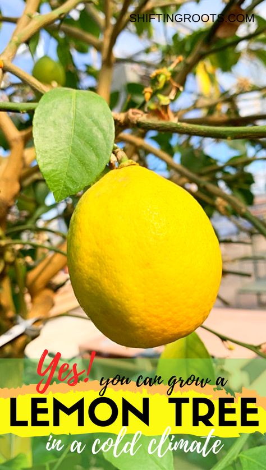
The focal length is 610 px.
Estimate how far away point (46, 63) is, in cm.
51.8
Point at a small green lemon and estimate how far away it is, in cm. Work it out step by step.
Pixel: (49, 71)
Endpoints: (35, 64), (65, 79)
Span in the image = √((65 − 35)² + (79 − 64)²) = 34 px
Physical span ≈ 2.9 cm
Depth = focal length × physical span ÷ span in the image = 610 × 2.9 ÷ 34 = 52.0 cm
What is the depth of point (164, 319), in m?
0.304
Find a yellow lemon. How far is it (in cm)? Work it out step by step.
Pixel: (143, 258)
Endpoints: (118, 170), (166, 342)
Span in the image = √((166 − 118)² + (342 − 170)²) = 179 px
Physical span ≈ 8.9 cm
Depth = focal length × physical span ÷ span in the image = 610 × 8.9 ÷ 179 = 30.3 cm
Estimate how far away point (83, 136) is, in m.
0.289
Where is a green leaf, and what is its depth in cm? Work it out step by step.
Pixel: (72, 138)
Endpoints: (68, 196), (76, 90)
Span in the image = √((76 − 68)² + (196 − 90)²) = 106 px
Physical span ≈ 5.0 cm
Depth = focal length × physical span ÷ span in the image = 610 × 5.0 ÷ 106 = 28.8 cm
